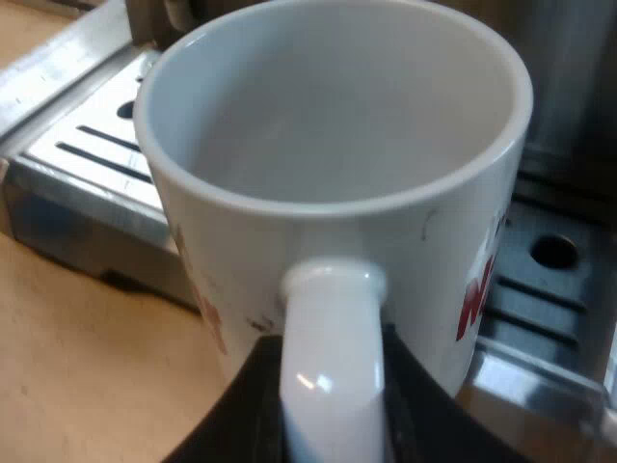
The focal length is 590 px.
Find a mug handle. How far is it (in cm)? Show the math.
Location: (333, 349)
Edge pixels: (283, 359), (383, 361)
Span in pixels = sqrt((383 - 283)^2 + (361 - 359)^2) = 100 px
True span ≈ 1.6 cm
Distance from the camera = focal length * true span / span in pixels = 590 * 1.6 / 100 = 9.4 cm
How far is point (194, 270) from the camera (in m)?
0.130
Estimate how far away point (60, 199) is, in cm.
28.5
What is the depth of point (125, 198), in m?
0.282
